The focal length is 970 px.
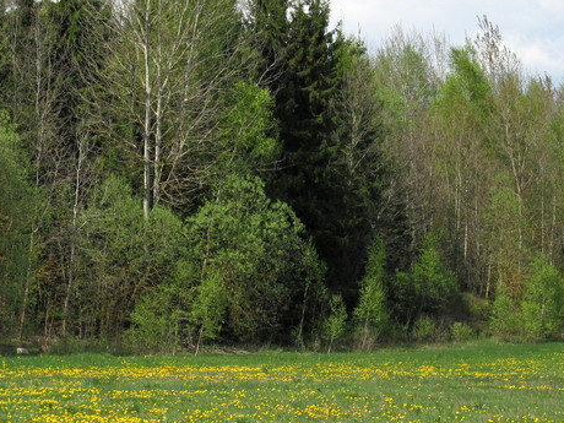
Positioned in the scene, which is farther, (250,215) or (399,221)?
(399,221)

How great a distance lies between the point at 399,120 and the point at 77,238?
34244 millimetres

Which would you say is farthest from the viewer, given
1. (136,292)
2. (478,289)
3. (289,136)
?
(478,289)

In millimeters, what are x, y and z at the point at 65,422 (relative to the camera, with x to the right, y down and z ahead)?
(-4782, 4662, 21053)

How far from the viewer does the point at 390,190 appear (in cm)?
6088

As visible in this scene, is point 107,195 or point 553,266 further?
point 553,266

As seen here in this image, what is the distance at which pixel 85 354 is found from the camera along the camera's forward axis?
41673 mm

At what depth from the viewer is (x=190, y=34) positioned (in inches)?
1999

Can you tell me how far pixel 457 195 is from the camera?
238ft

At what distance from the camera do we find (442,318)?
63.4 m

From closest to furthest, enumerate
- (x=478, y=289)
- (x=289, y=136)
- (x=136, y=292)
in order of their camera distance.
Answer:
(x=136, y=292) → (x=289, y=136) → (x=478, y=289)

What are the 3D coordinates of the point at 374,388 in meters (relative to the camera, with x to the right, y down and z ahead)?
(2.89, 5.55, 30.72)

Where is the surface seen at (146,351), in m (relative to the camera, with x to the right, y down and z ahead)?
(-6.40, 6.60, 45.42)

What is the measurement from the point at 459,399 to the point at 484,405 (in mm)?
1555

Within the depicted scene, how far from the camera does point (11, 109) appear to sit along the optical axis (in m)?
50.5

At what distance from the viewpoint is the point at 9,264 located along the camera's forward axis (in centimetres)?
4314

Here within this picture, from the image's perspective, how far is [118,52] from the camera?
170 ft

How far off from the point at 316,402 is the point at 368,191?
32.9m

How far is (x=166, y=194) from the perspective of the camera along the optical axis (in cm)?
5033

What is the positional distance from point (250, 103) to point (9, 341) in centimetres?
1779

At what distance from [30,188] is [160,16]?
1146 cm

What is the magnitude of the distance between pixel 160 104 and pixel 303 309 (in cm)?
1355

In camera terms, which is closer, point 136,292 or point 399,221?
point 136,292
